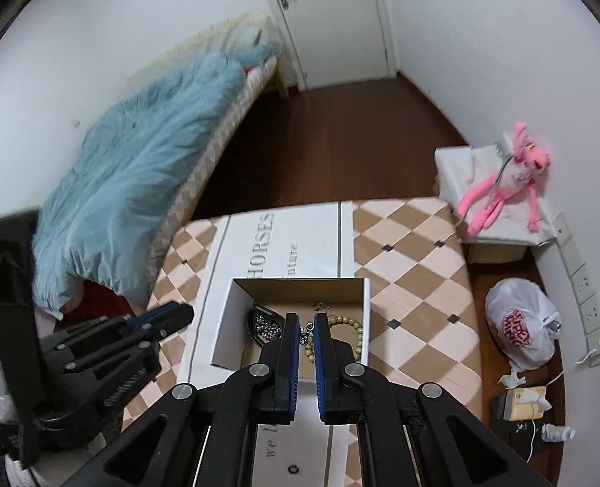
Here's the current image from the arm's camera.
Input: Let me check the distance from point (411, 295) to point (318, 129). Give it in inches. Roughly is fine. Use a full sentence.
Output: Point (411, 295) and point (318, 129) are 57 in apart.
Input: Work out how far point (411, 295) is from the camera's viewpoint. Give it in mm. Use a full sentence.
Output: From the viewpoint of this photo, point (411, 295) is 313 mm away.
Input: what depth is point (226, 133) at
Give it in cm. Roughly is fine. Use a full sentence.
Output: In camera coordinates, point (226, 133) has a depth of 90 cm.
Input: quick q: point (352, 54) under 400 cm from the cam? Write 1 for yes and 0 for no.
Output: 1
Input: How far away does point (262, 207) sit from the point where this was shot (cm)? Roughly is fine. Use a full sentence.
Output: From the viewpoint of this photo, point (262, 207) is 119 cm away.
